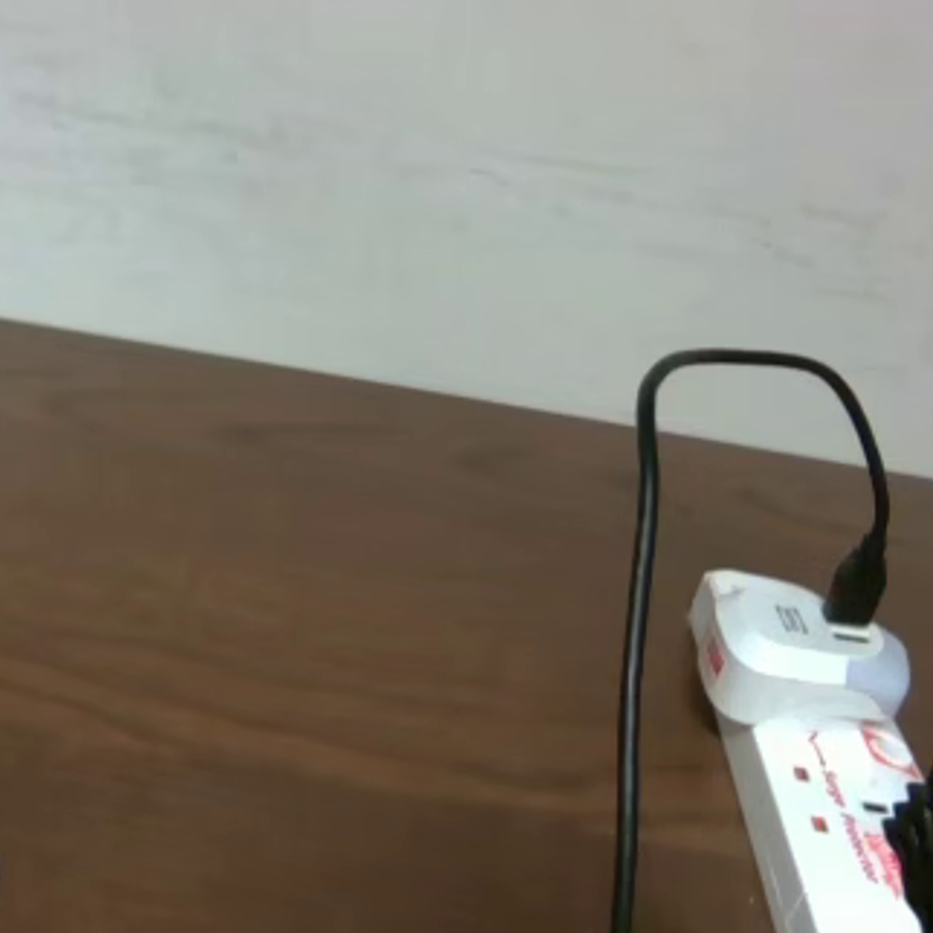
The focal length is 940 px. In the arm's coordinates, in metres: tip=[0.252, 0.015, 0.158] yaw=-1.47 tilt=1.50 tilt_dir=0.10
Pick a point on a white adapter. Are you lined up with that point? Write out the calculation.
White adapter: at (806, 679)
Spot straight below the gripper: below the image
Gap right in the image: about 0.152 m
Gap up in the image: about 0.197 m
Image right, in the arm's axes = (cos(yaw), sin(yaw)) = (cos(-1.47), sin(-1.47)) = (0.101, -0.995)
Image up, in the arm's axes = (-sin(yaw), cos(yaw)) = (0.995, 0.101)
Move = gap right * image right + gap up * image up = 0.152 * (0.101, -0.995) + 0.197 * (0.995, 0.101) = (0.211, -0.131) m
Goal = tip + move = (0.252, 0.015) + (0.211, -0.131) = (0.463, -0.116) m
Length of the move = sqrt(0.211^2 + (-0.131)^2) = 0.248 m
Lined up (within 0.02 m)? 0.248 >= 0.02, so no
